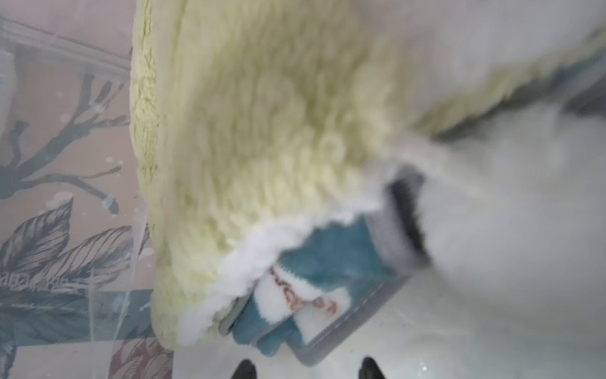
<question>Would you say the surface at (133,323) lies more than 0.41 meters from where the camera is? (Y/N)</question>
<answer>Y</answer>
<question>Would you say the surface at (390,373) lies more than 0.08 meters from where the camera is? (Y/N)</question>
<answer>Y</answer>
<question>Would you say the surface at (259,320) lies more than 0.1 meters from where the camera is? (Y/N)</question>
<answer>Y</answer>
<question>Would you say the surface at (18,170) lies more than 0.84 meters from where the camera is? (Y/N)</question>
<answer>N</answer>
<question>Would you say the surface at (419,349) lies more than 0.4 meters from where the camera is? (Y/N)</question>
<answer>N</answer>
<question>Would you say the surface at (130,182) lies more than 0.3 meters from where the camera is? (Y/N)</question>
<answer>Y</answer>
